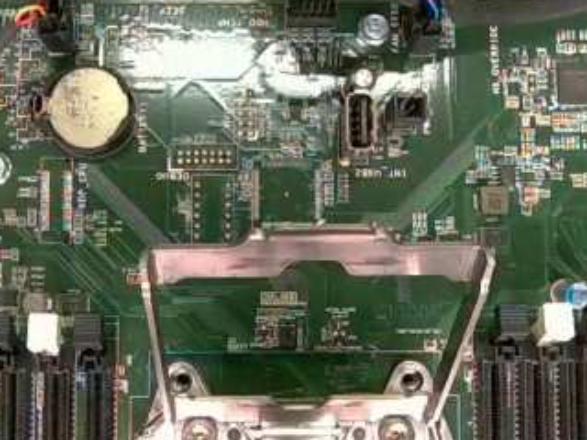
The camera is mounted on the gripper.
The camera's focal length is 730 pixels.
1. Which is at a greater distance from the camera, the cover at (307, 248) or the coin battery at (88, 105)? Tell me briefly.
The farther one is the coin battery.
2. I want to know how far the cover at (307, 248) is from the coin battery at (88, 105). Give it in cm. No need to be exact. Tell me briefly.
Straight line: 8 cm.
3. i need the depth for the surface at (217, 96)
Give it in cm. No need to be exact. Tell me briefly.
The surface at (217, 96) sits about 18 cm away.
4. Say how far the surface at (166, 167) is from the surface at (549, 142). Give it in cm. No need to be exact. Tell me briefly.
My estimate is 10 cm.
